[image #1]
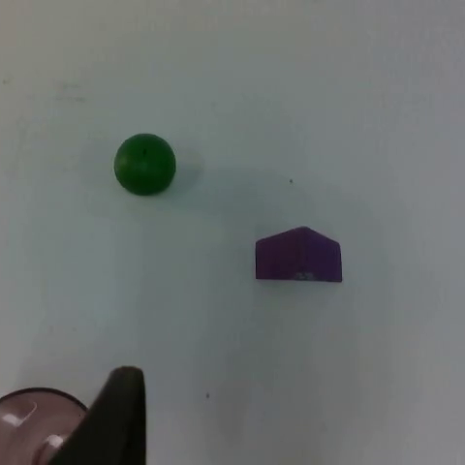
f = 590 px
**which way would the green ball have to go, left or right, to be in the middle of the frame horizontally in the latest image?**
Right

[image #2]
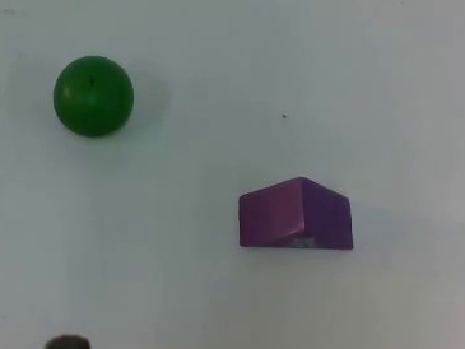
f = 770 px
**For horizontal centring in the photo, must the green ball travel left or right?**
Right

